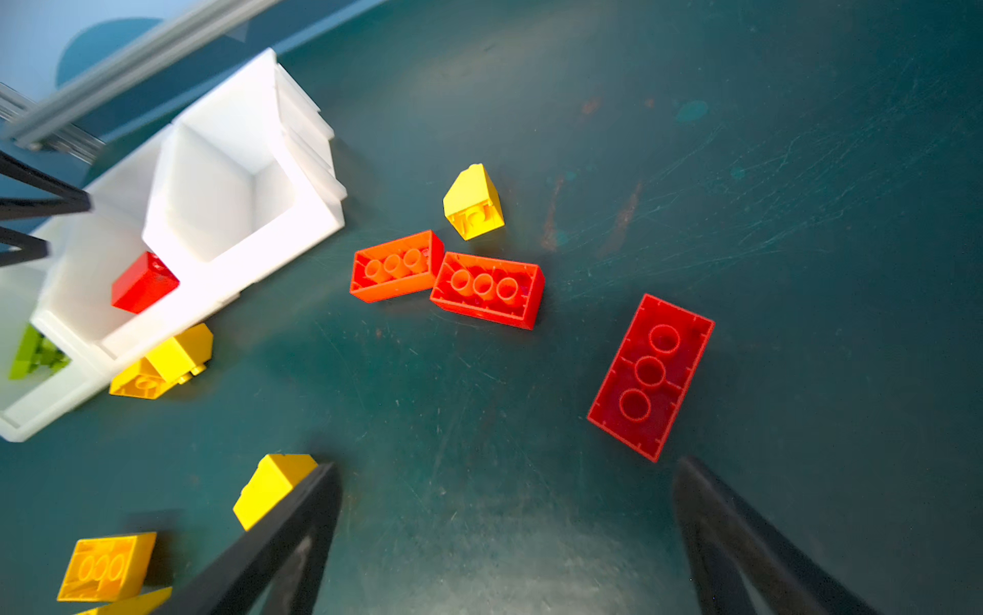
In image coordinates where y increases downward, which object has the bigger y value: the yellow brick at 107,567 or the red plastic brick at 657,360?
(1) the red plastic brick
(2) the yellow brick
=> 2
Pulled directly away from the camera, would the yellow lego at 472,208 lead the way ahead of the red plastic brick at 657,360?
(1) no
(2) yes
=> 2
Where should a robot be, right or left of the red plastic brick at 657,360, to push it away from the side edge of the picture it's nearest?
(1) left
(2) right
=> 2
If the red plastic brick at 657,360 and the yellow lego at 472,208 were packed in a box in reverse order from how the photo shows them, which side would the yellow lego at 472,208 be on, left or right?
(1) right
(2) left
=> 1
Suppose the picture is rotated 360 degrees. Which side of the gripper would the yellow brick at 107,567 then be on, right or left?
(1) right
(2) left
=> 2
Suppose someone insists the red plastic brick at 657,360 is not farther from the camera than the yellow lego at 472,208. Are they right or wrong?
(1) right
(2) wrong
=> 1
